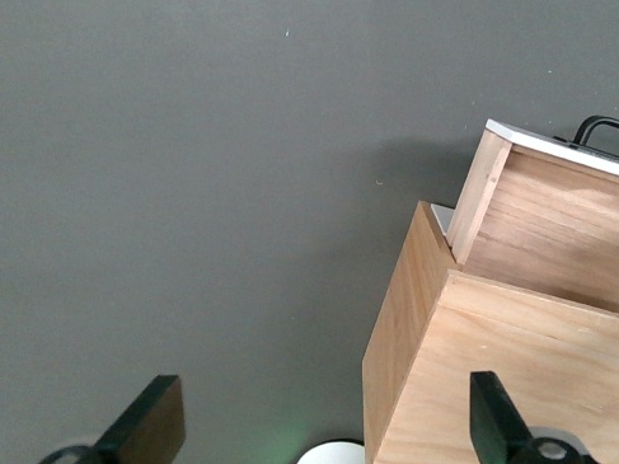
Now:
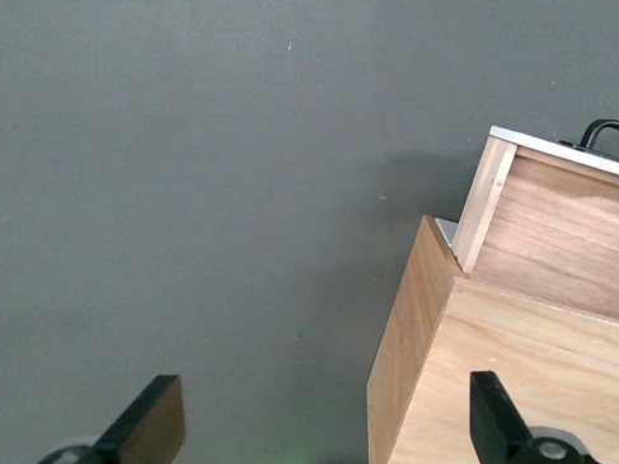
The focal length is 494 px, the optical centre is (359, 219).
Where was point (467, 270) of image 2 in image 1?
[461, 261]
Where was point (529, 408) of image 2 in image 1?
[516, 391]
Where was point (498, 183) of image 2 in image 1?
[493, 179]
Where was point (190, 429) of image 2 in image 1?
[192, 402]
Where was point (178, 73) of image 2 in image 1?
[175, 58]
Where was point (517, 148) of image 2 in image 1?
[513, 145]
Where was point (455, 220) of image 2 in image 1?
[450, 206]
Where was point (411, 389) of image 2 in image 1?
[405, 373]
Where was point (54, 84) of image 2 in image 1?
[49, 68]
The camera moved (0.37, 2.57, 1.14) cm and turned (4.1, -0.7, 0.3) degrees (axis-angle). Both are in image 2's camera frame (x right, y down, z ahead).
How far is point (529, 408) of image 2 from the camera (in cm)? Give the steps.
In image 1: (516, 391)
Lens distortion: small
Corrected for the turn = (516, 391) rotated by (-4.1, 0.7, -0.3) degrees = (528, 432)
Parallax in y = 432 − 408 = 24 px
Pixels from centre = 432 − 219 = 213 px
Depth = (focal length × move down − pixels from centre × move ahead) / parallax = (494 × 2.57 − 213 × 1.14) / 24 = (1269.58 − 242.82) / 24 = 1026.76 / 24 = 42.8 cm
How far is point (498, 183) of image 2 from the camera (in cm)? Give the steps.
In image 1: (493, 179)
Lens distortion: small
Corrected for the turn = (493, 179) rotated by (-4.1, 0.7, -0.3) degrees = (499, 214)
Parallax in y = 214 − 183 = 31 px
Pixels from centre = 214 − 219 = -5 px
Depth = (focal length × move down − pixels from centre × move ahead) / parallax = (494 × 2.57 − (-5) × 1.14) / 31 = (1269.58 − (-5.7)) / 31 = 1275.28 / 31 = 41.1 cm
